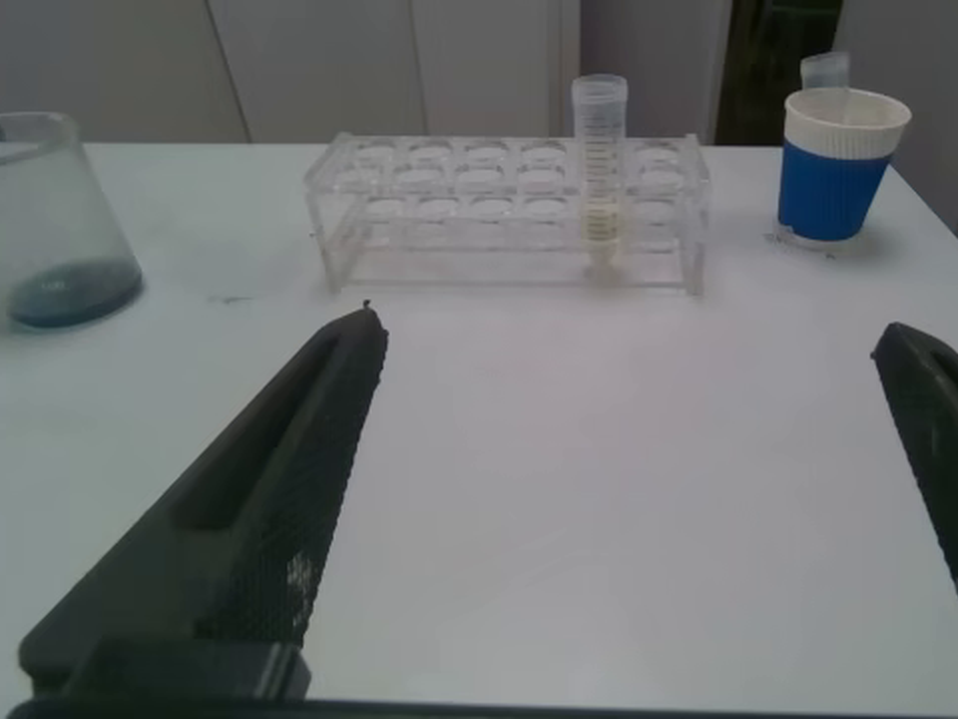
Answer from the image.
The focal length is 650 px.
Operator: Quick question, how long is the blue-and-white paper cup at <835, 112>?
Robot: 10.4 centimetres
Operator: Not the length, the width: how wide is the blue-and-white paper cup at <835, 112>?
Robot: 6.3 centimetres
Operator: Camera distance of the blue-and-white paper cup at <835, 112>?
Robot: 43.2 centimetres
